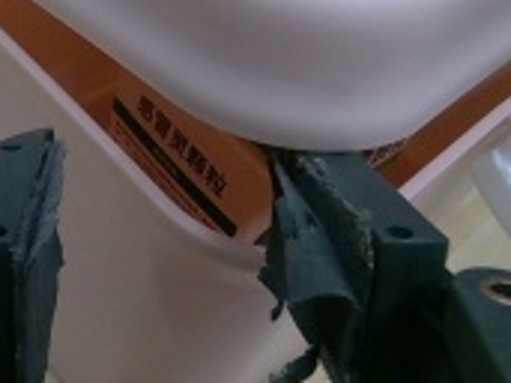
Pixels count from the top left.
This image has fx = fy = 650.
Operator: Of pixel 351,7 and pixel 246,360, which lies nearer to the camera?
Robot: Pixel 351,7.
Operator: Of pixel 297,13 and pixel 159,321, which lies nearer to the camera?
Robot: Pixel 297,13.
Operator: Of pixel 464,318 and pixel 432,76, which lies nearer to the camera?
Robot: Pixel 464,318.
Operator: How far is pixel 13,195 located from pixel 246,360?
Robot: 10 cm.
